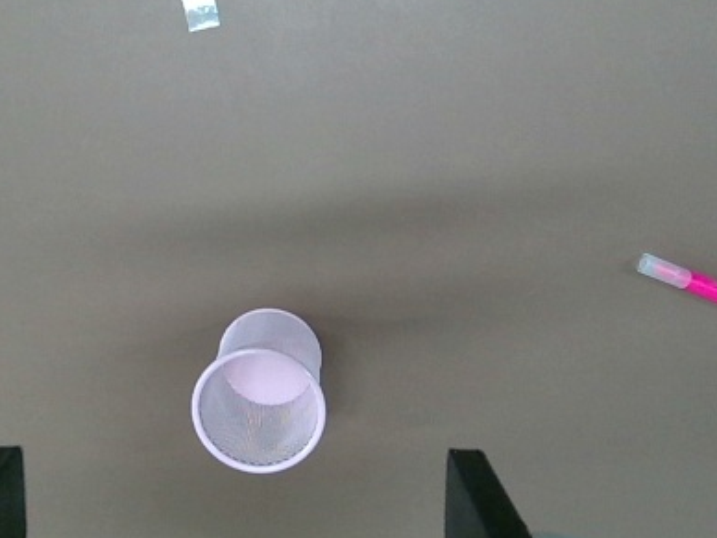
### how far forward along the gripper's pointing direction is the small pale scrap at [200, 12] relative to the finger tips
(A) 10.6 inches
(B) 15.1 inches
B

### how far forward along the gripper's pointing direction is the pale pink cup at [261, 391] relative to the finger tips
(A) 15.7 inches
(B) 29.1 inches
A

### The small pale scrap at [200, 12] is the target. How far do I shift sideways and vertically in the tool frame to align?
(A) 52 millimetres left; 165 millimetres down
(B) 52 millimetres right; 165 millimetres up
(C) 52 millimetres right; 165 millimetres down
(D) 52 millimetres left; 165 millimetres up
D

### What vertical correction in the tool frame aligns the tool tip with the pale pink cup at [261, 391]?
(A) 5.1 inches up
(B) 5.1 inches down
B

